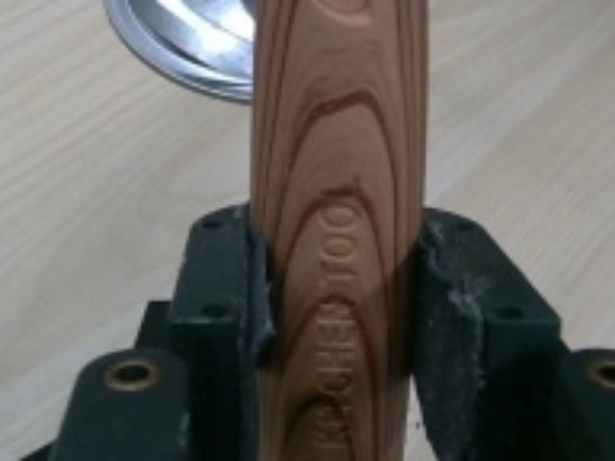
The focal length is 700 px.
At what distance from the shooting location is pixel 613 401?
6.9 cm

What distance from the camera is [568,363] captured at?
0.246ft

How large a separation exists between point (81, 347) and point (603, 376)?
0.180 m

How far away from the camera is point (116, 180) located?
0.837 feet

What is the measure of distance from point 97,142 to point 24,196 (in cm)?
3.5

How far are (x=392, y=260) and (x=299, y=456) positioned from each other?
34mm

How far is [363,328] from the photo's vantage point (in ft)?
0.319

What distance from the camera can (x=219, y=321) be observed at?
0.077 metres

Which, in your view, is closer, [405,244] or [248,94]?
[405,244]

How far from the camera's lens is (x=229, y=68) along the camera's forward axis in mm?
290

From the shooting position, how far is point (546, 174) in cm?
28.7

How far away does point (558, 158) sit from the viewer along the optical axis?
0.960 feet

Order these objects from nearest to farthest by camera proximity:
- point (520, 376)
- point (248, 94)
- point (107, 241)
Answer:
1. point (520, 376)
2. point (107, 241)
3. point (248, 94)

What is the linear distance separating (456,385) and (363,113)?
0.117 feet

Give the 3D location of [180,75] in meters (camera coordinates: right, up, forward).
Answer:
(-0.053, 0.064, 0.285)

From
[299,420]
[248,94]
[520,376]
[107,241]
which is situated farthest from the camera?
[248,94]

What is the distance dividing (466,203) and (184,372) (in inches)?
8.45

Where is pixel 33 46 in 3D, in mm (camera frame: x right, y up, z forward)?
(-115, 77, 284)

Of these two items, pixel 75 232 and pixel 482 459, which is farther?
pixel 75 232

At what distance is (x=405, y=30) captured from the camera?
88 millimetres

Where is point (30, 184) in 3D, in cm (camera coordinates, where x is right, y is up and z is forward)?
(-10.1, 1.7, 24.9)

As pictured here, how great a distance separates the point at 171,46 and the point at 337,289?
0.736ft

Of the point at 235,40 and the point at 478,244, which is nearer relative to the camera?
the point at 478,244
